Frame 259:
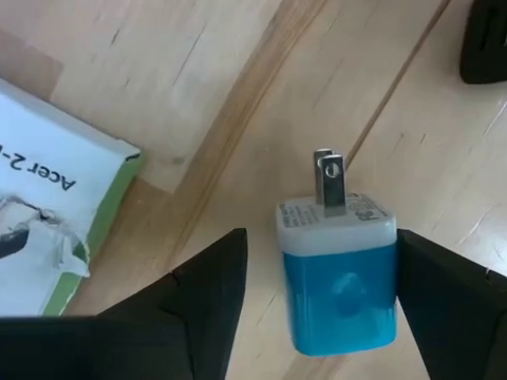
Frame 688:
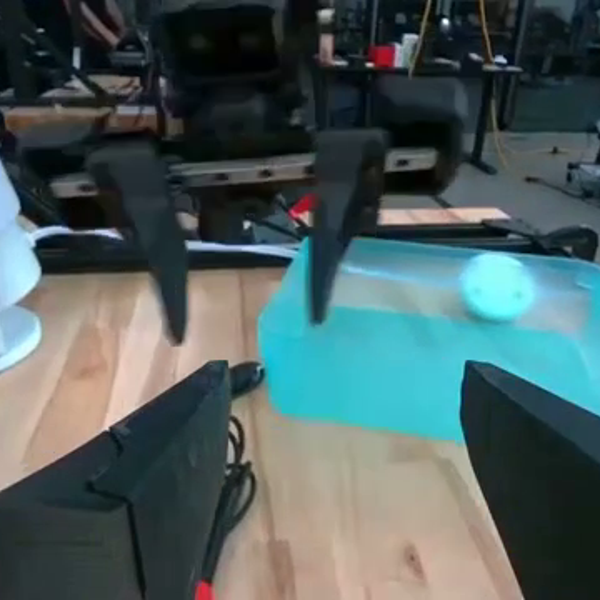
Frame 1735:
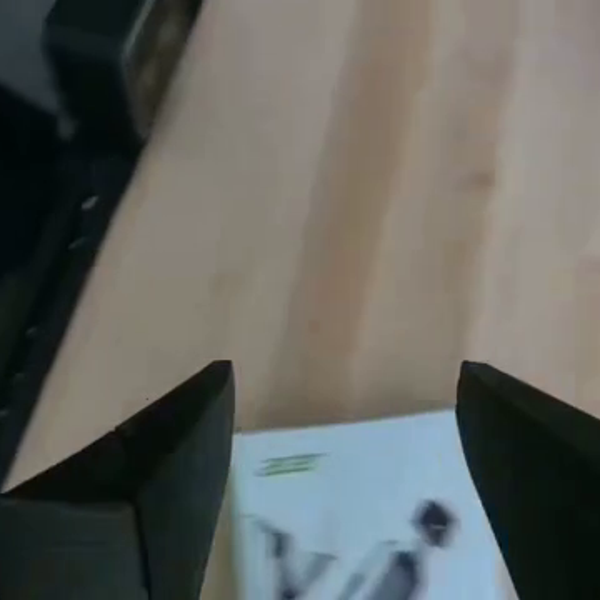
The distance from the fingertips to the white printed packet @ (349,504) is 7 cm.
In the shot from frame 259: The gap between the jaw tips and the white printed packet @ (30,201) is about 8 cm.
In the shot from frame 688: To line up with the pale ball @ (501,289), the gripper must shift right.
